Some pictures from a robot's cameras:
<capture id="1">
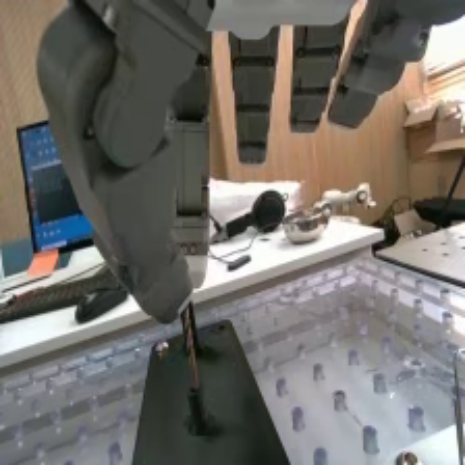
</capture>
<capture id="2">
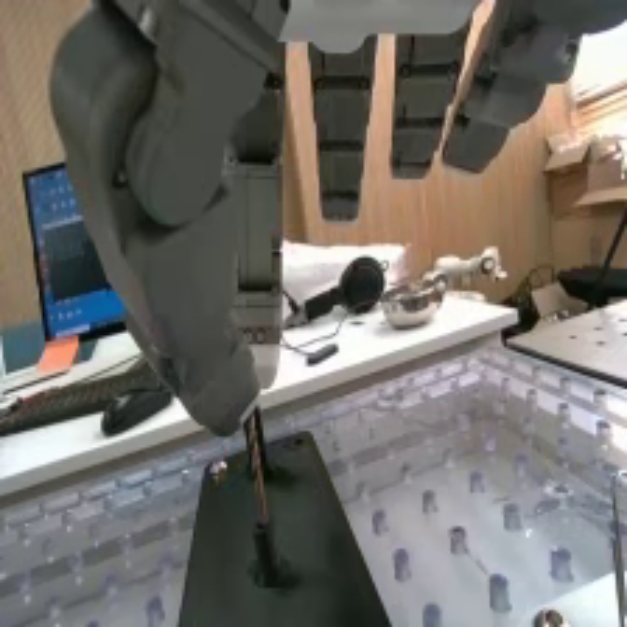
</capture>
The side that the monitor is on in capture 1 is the left.
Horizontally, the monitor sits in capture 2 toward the left.
